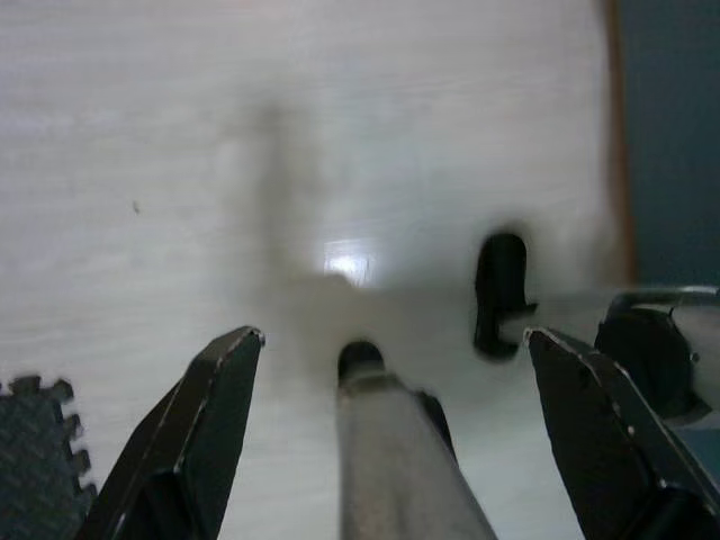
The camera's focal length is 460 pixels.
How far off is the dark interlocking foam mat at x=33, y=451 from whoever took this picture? 22.5 inches
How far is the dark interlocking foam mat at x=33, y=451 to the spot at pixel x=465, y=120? 27.3 inches
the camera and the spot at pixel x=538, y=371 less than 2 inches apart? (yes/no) No
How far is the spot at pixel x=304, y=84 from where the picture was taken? 22.9 inches
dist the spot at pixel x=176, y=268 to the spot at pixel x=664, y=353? 20.6 inches
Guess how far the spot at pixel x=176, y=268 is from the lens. 22.9 inches
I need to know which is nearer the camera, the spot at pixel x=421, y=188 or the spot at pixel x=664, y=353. The spot at pixel x=664, y=353
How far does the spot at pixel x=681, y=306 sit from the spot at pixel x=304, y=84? 18.8 inches
